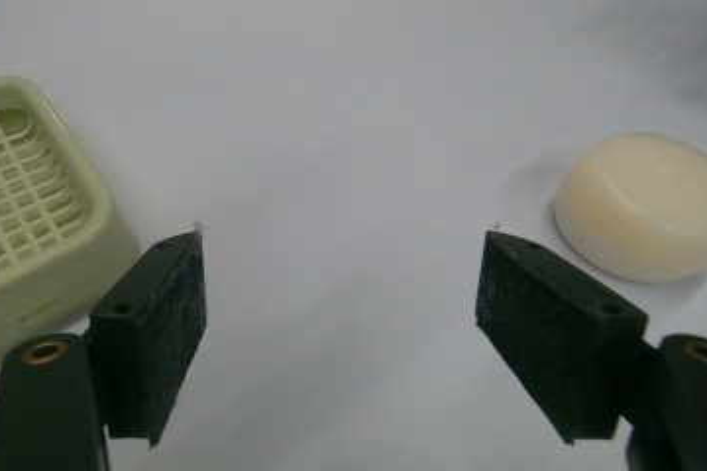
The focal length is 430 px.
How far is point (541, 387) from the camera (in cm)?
7.9
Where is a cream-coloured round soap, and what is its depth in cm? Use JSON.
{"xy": [633, 201], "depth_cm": 16.8}
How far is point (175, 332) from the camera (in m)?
0.082
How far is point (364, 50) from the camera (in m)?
0.286
